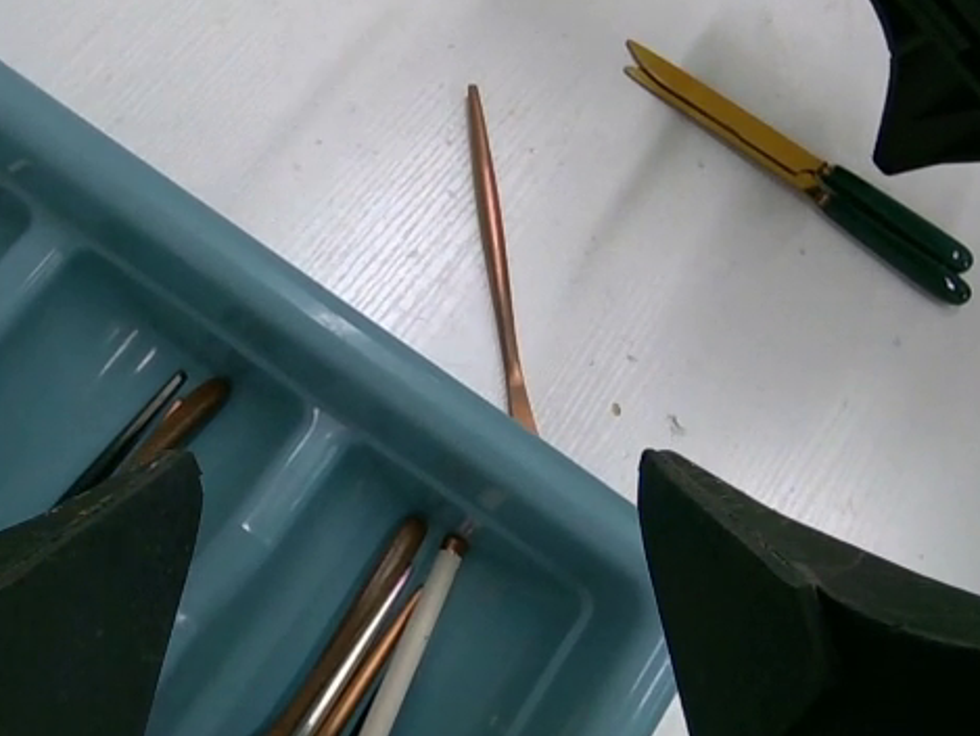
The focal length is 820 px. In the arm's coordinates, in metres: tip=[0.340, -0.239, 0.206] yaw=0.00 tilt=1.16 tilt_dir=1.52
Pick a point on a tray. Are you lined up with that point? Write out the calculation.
Tray: at (88, 283)
Where the gripper would land if lowered vertically: (381, 542)
Error right in the picture ≈ -0.110 m
Error up in the picture ≈ 0.091 m
Picture right, in the arm's axes = (cos(yaw), sin(yaw)) = (cos(0.00), sin(0.00)) = (1.000, 0.000)
Picture up, in the arm's axes = (-sin(yaw), cos(yaw)) = (0.000, 1.000)
Move = error right · picture right + error up · picture up = -0.110 · (1.000, 0.000) + 0.091 · (0.000, 1.000) = (-0.110, 0.091) m
New position = tip + move = (0.340, -0.239) + (-0.110, 0.091) = (0.230, -0.148) m
Length of the move = √((-0.110)² + 0.091²) = 0.143 m
Lined up (within 0.02 m)? 0.143 ≥ 0.02, so no
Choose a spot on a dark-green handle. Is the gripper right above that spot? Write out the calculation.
Dark-green handle: at (841, 180)
Where the gripper would land if lowered vertically: (381, 542)
Error right in the picture ≈ 0.217 m
Error up in the picture ≈ 0.167 m
Picture right, in the arm's axes = (cos(yaw), sin(yaw)) = (cos(0.00), sin(0.00)) = (1.000, 0.000)
Picture up, in the arm's axes = (-sin(yaw), cos(yaw)) = (0.000, 1.000)
Move = error right · picture right + error up · picture up = 0.217 · (1.000, 0.000) + 0.167 · (0.000, 1.000) = (0.217, 0.167) m
New position = tip + move = (0.340, -0.239) + (0.217, 0.167) = (0.557, -0.072) m
Length of the move = √(0.217² + 0.167²) = 0.274 m
Lined up (within 0.02 m)? 0.274 ≥ 0.02, so no
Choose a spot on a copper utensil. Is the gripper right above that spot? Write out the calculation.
Copper utensil: at (483, 164)
Where the gripper would land if lowered vertically: (381, 542)
Error right in the picture ≈ 0.045 m
Error up in the picture ≈ 0.167 m
Picture right, in the arm's axes = (cos(yaw), sin(yaw)) = (cos(0.00), sin(0.00)) = (1.000, 0.000)
Picture up, in the arm's axes = (-sin(yaw), cos(yaw)) = (0.000, 1.000)
Move = error right · picture right + error up · picture up = 0.045 · (1.000, 0.000) + 0.167 · (0.000, 1.000) = (0.045, 0.167) m
New position = tip + move = (0.340, -0.239) + (0.045, 0.167) = (0.385, -0.072) m
Length of the move = √(0.045² + 0.167²) = 0.173 m
Lined up (within 0.02 m)? 0.173 ≥ 0.02, so no
